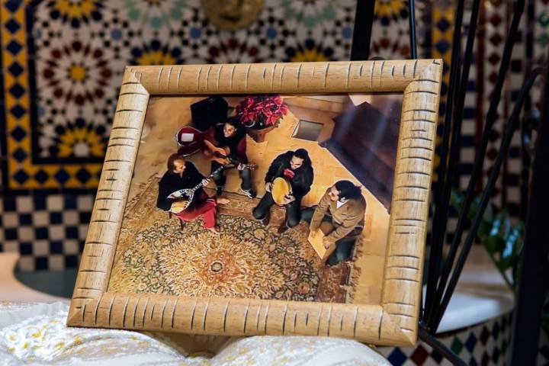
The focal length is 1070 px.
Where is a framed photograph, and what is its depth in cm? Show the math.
Location: (265, 200)
Opposite edges: (85, 245), (433, 157)
Span in the image = √((433 − 85)² + (245 − 157)²) = 359 px
Actual span ≈ 30.0 cm
Depth = focal length × actual span ÷ span in the image = 1070 × 30.0 ÷ 359 = 89.4 cm
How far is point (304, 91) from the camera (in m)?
0.929
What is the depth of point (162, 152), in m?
0.945
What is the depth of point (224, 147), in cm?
93.3
